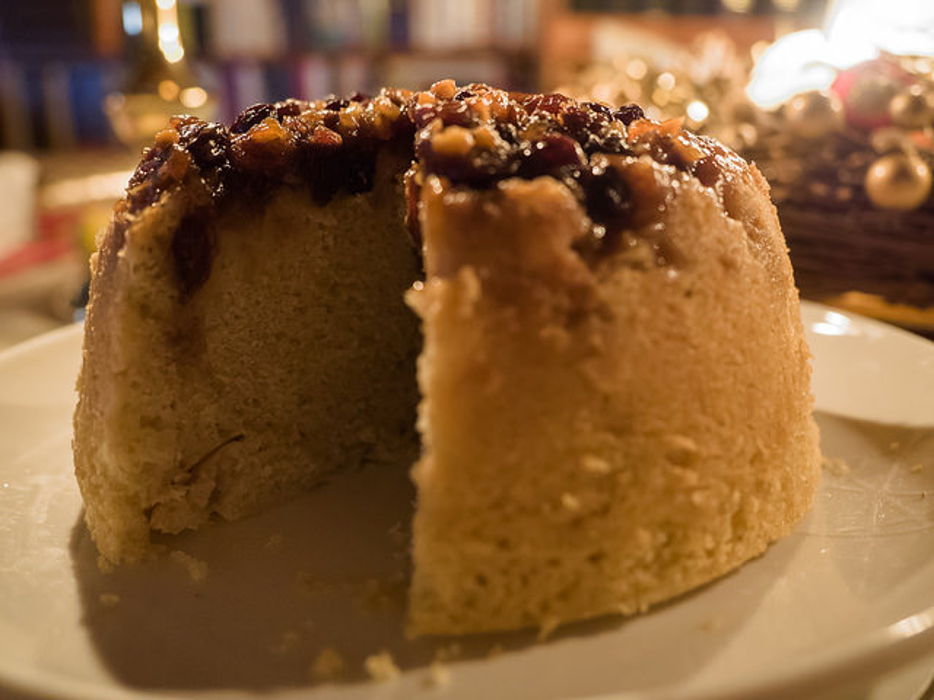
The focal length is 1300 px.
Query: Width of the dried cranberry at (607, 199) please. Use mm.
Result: I'd put it at 8 millimeters.
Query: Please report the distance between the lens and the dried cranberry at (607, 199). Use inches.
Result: Roughly 8.7 inches from the viewpoint.
